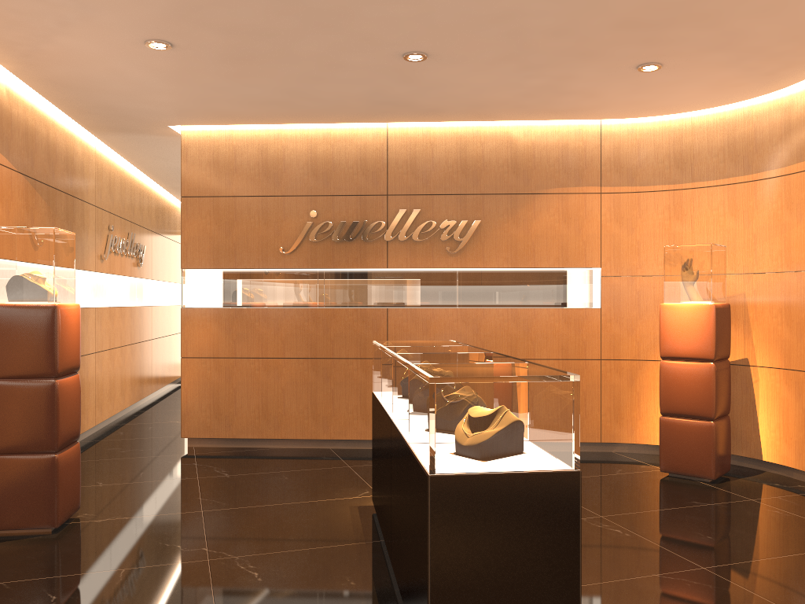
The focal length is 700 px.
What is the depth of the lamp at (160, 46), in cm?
487.1
